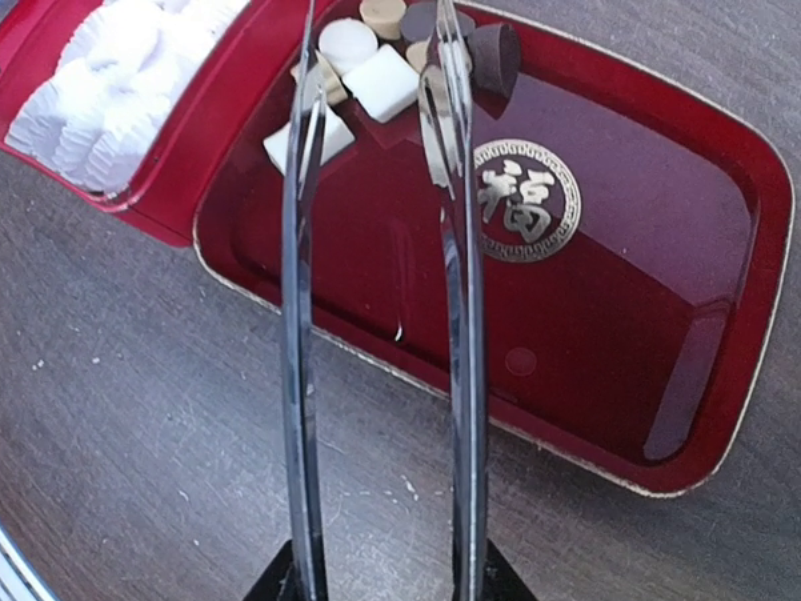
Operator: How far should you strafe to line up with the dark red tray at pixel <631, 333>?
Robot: Right: 9.8cm
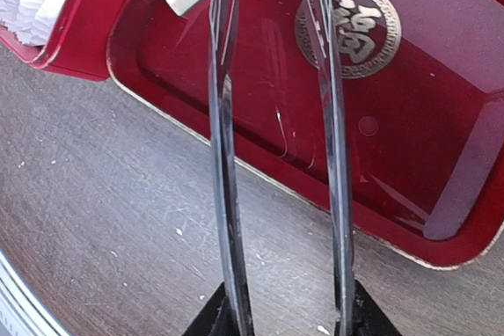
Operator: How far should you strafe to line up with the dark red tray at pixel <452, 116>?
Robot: Right: 8.5cm
